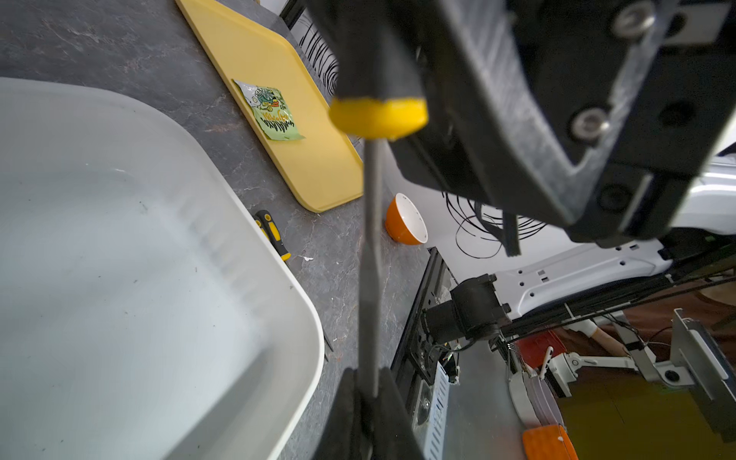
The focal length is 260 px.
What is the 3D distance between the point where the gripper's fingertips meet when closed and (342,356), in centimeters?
23.3

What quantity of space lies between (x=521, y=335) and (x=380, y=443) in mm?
738

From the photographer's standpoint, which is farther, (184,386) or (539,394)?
(539,394)

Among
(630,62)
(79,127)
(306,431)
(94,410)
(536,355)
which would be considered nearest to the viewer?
(630,62)

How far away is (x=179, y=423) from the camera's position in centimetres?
17.2

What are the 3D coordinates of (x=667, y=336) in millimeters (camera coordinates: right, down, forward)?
(782, 251, 662)

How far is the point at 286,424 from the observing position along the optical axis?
170mm

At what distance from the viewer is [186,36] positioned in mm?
357

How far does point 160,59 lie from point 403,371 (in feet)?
1.63

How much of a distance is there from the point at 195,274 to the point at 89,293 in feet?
0.21

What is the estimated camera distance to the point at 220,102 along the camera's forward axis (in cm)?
35.0

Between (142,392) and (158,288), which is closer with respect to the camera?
(142,392)

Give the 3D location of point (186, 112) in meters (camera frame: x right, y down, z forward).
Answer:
(-0.209, -0.131, 0.299)

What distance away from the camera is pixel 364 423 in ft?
0.23

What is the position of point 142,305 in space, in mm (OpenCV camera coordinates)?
(-161, 49, 185)

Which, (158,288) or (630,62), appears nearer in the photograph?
(630,62)

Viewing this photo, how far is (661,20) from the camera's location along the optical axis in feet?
0.17

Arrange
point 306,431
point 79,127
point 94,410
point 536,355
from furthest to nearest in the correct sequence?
point 536,355
point 306,431
point 79,127
point 94,410

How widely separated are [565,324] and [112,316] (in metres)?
0.73

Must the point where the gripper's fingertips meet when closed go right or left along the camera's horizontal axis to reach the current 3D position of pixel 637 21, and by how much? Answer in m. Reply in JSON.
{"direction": "right", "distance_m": 0.057}

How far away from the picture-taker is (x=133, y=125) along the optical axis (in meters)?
0.18

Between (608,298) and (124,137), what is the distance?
33.65 inches

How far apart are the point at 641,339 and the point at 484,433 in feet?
1.71

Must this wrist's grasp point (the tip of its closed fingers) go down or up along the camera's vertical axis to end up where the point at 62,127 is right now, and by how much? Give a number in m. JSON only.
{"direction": "up", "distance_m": 0.113}

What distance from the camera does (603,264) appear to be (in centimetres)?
33.6

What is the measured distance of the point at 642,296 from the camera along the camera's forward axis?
0.55 m

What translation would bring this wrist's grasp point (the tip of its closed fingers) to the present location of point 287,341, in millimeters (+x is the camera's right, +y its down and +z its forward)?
(-69, 40, 132)
